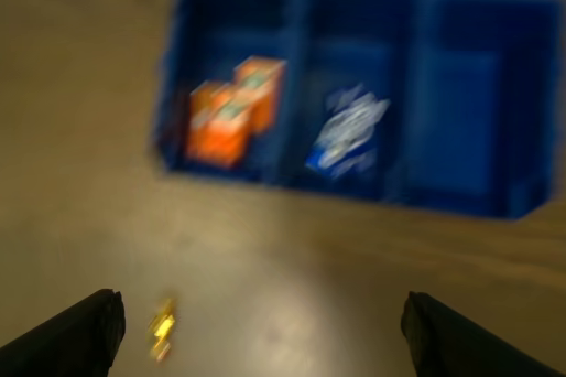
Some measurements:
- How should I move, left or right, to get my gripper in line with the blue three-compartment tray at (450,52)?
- Right
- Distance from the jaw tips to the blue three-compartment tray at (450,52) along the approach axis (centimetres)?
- 26.8 centimetres
